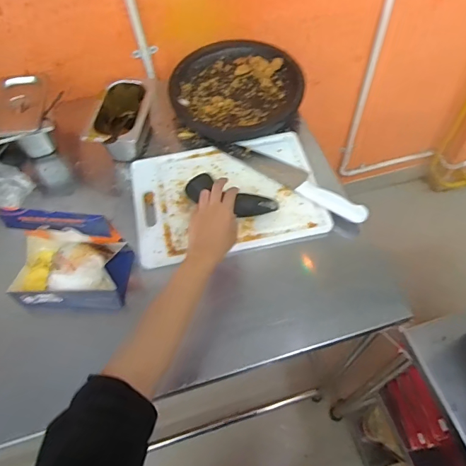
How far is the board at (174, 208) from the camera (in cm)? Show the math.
Opposite edges: (134, 214), (313, 179)
Real size ≈ 35.0 cm
Apparent size = sqrt((313 - 134)^2 + (214 - 179)^2) = 182 px
Focal length ≈ 410 px
Distance = focal length * real size / apparent size = 410 * 35.0 / 182 = 78.8 cm
